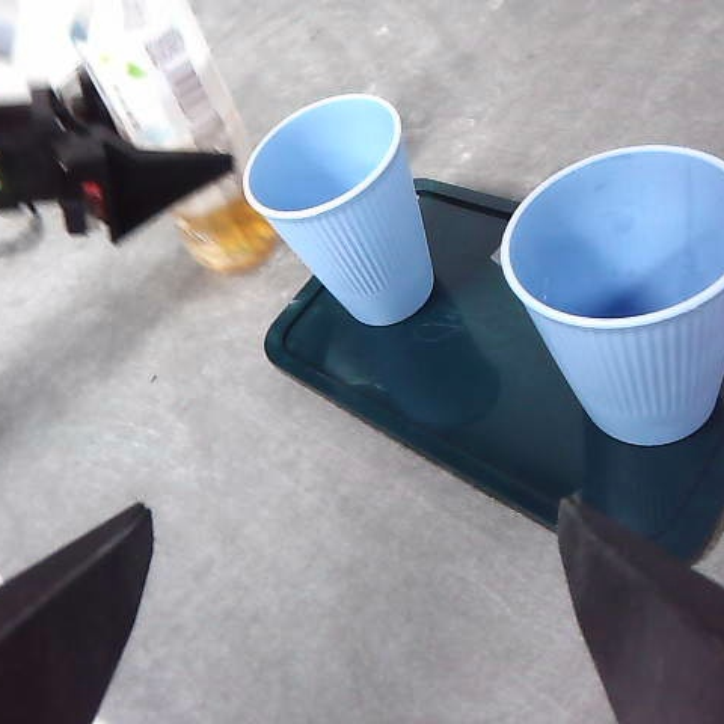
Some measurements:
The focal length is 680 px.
With y measured downward from the top of the image, whose center has the higher y number, the bottle near x=145, y=52 or the cup?
[a] the bottle
[b] the cup

[b] the cup

If someone viewed this photo upside down, would the cup look lower than the bottle near x=145, y=52 to them?
[a] yes
[b] no

[b] no

Would the cup have to shift left in the image to move horizontally toward the bottle near x=145, y=52?
[a] yes
[b] no

[a] yes

With sorted(objs, key=lambda o: -o.x), would the bottle near x=145, y=52 appear after or before a detection at the image's centre column?
[a] before
[b] after

[b] after

